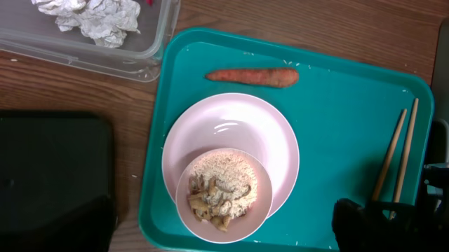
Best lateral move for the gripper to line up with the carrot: right.
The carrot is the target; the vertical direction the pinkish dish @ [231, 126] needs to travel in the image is up.
